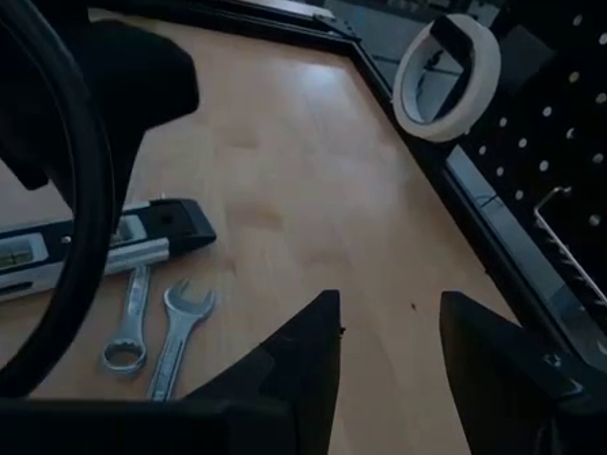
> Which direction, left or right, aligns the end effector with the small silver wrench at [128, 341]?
Left.
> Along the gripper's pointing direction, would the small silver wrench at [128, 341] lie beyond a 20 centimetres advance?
No.
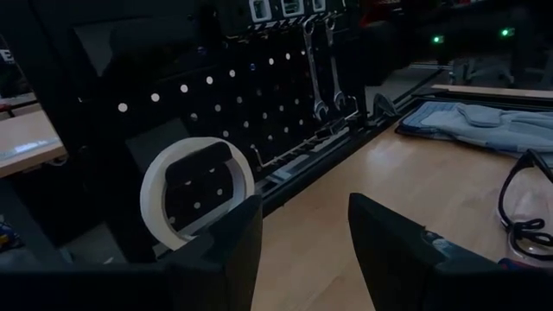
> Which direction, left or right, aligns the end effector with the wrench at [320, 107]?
Right.
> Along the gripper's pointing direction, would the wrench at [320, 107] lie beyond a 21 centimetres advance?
Yes.
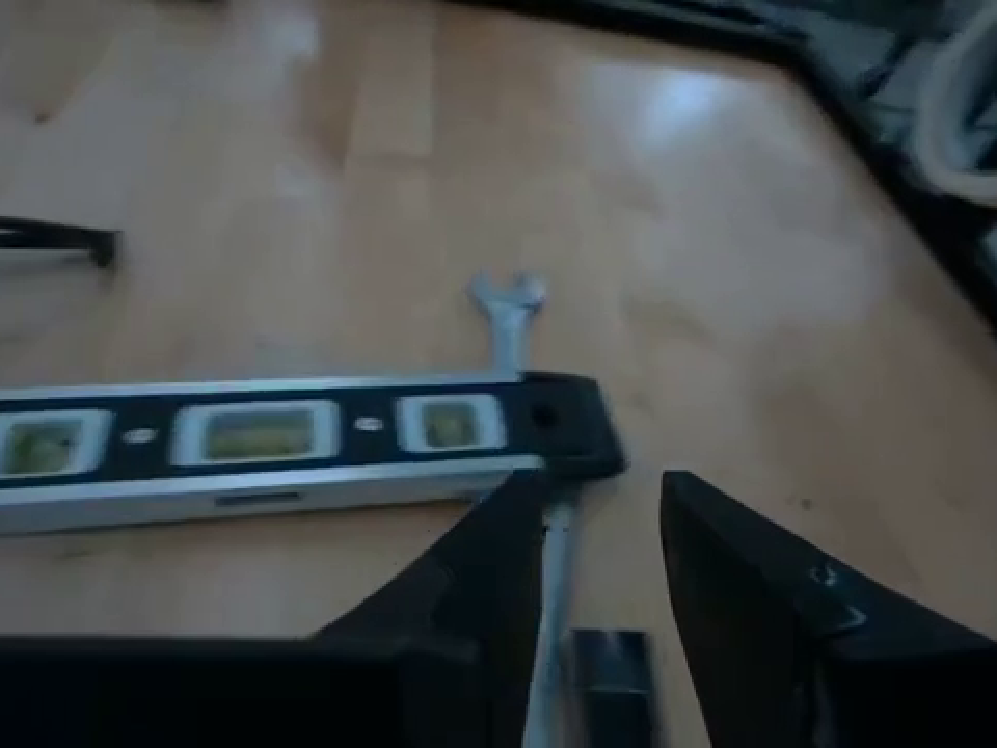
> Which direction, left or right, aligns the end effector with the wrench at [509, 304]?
Left.
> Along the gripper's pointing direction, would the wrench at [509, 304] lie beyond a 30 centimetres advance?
No.
